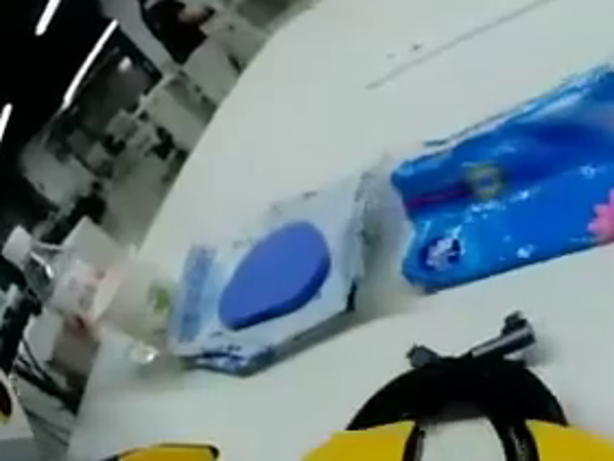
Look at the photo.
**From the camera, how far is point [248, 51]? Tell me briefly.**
Maybe 3.323 meters.

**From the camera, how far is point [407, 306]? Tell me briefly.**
Maybe 0.225 meters.

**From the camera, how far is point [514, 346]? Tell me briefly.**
Maybe 0.151 meters.

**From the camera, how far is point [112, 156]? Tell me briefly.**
Maybe 4.745 meters.

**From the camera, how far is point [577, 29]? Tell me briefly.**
Maybe 0.255 meters.

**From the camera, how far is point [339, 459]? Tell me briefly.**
Maybe 0.086 meters.

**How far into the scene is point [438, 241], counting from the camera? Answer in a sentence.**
It's roughly 0.223 meters from the lens.

